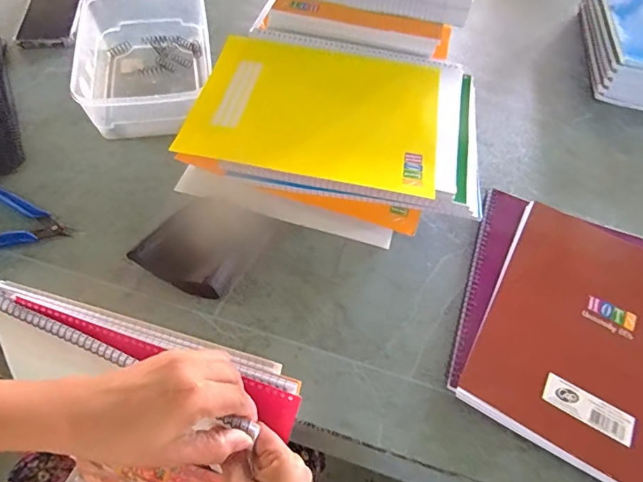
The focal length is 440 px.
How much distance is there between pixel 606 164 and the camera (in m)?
0.574

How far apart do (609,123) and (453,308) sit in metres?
0.397

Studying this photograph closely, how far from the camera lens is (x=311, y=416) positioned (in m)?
0.377

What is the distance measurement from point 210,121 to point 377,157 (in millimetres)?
170

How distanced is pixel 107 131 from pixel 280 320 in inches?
12.70

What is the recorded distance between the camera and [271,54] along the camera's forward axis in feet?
1.657

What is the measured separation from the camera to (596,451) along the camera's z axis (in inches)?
14.68

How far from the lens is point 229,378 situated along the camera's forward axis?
0.306 m

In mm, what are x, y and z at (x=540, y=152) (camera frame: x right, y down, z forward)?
(275, -112, 576)

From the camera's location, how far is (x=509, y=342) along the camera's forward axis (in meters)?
0.422

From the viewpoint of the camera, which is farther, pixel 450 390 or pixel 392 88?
pixel 392 88

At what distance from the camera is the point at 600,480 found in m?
0.362

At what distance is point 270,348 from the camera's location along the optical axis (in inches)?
16.04

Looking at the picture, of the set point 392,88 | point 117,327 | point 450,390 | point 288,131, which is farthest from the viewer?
point 392,88

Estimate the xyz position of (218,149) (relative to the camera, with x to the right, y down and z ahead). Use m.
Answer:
(-0.100, -0.089, 0.425)

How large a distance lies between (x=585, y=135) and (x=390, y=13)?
0.305 meters

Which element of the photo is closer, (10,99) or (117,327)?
(117,327)

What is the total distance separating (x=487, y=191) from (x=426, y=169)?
14.2 cm

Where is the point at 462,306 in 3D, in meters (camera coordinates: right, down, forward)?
(0.137, 0.064, 0.443)

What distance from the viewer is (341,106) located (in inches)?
18.83

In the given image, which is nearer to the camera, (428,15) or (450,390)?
(450,390)

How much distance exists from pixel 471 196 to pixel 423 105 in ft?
0.377

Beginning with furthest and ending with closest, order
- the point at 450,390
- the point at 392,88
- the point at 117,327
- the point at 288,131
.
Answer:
1. the point at 392,88
2. the point at 288,131
3. the point at 450,390
4. the point at 117,327
